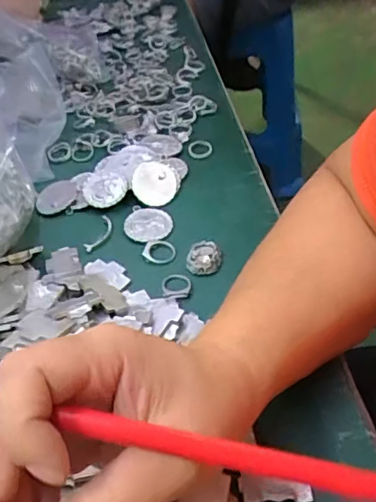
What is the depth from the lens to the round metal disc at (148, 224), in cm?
42.1
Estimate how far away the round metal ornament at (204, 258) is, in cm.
38.6
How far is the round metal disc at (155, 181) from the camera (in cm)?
43.3
